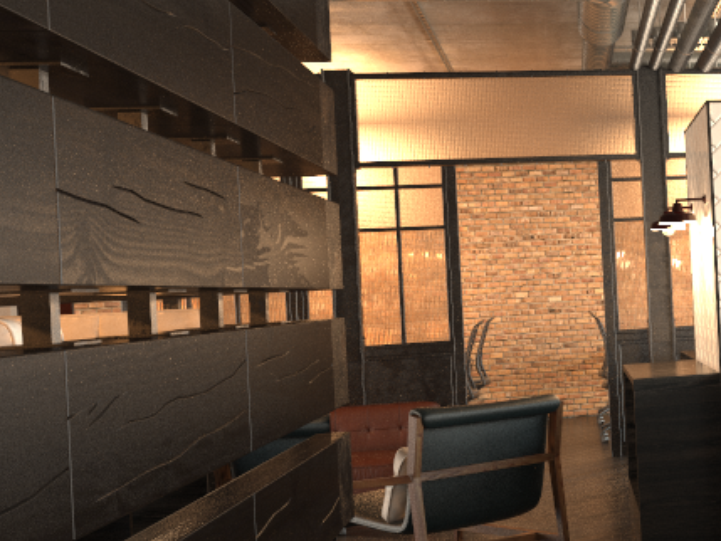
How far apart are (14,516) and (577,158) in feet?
25.0

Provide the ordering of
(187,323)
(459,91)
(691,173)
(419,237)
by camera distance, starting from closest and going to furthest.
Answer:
(187,323), (691,173), (459,91), (419,237)

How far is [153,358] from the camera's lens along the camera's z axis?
9.57 ft

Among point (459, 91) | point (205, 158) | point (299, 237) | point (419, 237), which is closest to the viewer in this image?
point (205, 158)

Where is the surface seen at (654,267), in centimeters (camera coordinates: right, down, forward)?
(185, -2, 951)

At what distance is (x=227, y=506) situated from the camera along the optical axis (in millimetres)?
3453

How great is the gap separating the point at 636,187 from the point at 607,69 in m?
1.33

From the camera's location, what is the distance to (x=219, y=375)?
3.39 m

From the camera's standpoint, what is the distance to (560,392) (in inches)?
563

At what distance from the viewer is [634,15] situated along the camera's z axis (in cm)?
959

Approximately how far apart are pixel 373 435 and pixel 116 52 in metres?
6.37

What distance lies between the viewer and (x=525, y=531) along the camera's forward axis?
6.77 meters

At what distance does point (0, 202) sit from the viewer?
225cm

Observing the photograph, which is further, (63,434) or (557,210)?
(557,210)

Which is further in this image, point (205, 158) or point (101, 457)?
point (205, 158)

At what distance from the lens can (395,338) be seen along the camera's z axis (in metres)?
10.8

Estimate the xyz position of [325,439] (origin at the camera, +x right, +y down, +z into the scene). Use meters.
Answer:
(-0.10, 0.54, 4.93)

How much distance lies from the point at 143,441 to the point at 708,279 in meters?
4.48

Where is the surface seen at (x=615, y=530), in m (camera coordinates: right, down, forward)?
(1.23, 1.34, 7.34)

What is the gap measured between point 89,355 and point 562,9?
23.9 ft

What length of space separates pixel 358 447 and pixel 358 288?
1182 millimetres

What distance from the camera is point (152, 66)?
301 centimetres

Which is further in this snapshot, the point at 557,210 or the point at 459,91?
the point at 557,210
